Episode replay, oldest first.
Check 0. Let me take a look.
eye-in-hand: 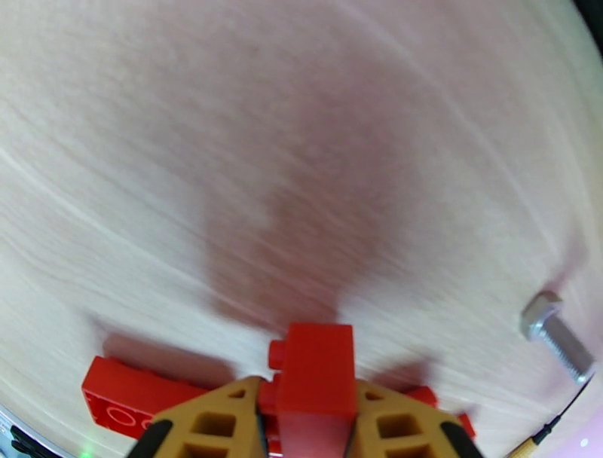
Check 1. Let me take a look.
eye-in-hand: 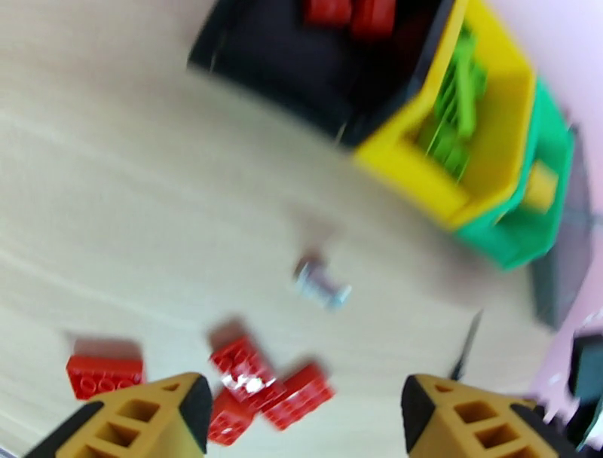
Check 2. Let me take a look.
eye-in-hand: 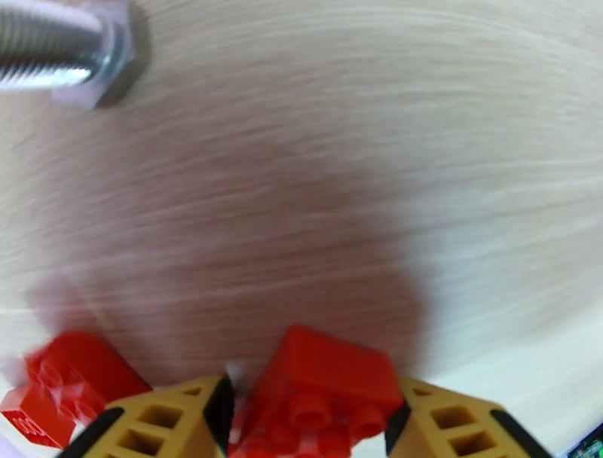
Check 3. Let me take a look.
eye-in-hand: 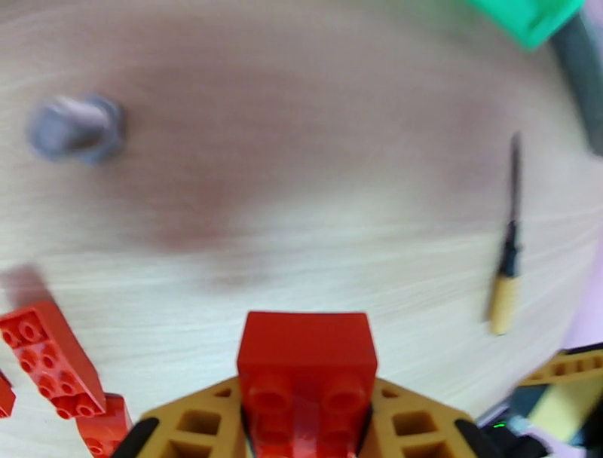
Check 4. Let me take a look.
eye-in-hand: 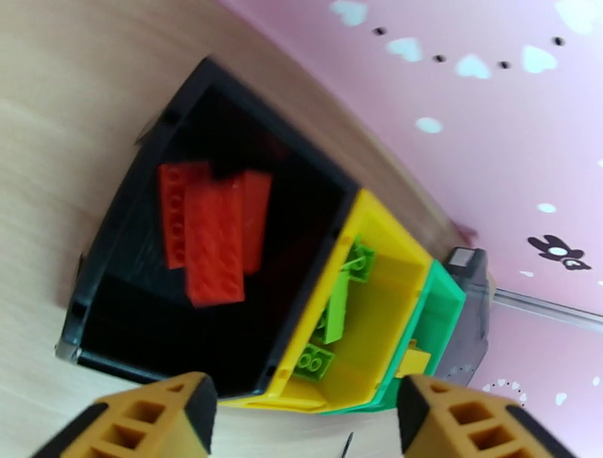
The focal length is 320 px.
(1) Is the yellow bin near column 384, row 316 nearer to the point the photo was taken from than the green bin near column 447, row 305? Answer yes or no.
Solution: yes
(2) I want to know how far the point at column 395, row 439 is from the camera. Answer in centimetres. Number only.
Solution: 49.6
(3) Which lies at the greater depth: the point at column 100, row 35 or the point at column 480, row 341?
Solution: point at column 480, row 341
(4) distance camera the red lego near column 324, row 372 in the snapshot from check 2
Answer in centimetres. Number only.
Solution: 6.8
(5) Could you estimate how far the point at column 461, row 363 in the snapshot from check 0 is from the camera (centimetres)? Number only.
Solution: 12.7
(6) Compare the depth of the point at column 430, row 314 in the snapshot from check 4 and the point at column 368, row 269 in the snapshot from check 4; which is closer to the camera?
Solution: point at column 368, row 269 in the snapshot from check 4
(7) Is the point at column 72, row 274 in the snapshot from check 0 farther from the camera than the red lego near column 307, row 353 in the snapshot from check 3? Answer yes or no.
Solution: yes
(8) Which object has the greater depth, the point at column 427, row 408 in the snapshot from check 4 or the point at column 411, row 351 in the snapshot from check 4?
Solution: point at column 411, row 351 in the snapshot from check 4
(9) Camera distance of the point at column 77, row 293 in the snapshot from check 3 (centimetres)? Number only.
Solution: 10.8
